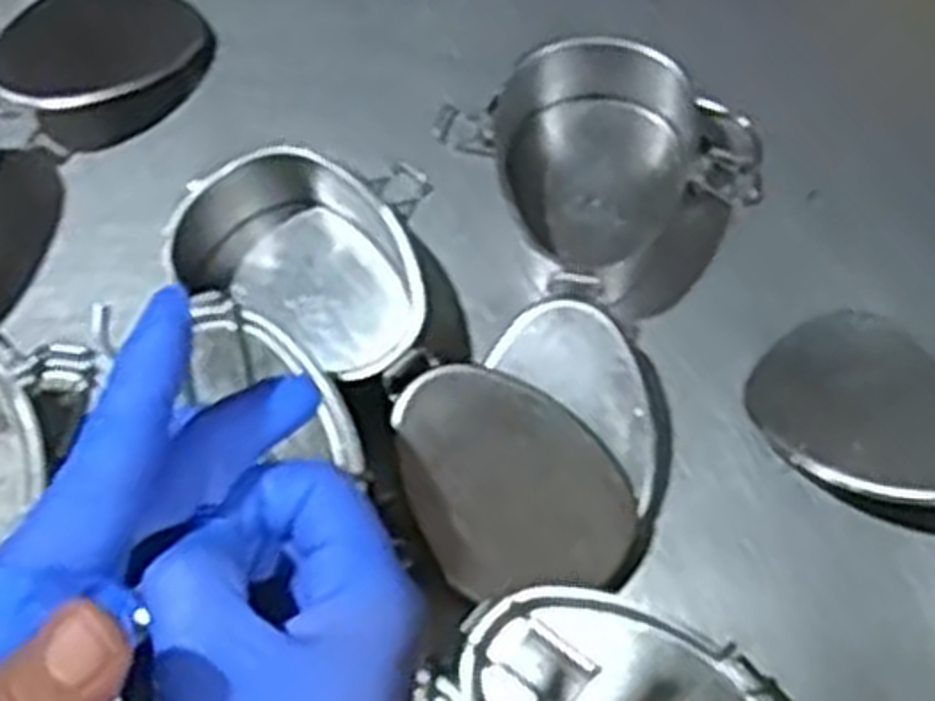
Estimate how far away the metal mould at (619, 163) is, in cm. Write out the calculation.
Edge pixels: (528, 52), (685, 294)
Physical size ~ 18.4 cm
Apparent size = sqrt((685 - 528)**2 + (294 - 52)**2) = 288 px
Focal length ~ 1360 px
Distance from the camera = focal length * physical size / apparent size = 1360 * 18.4 / 288 = 86.9 cm
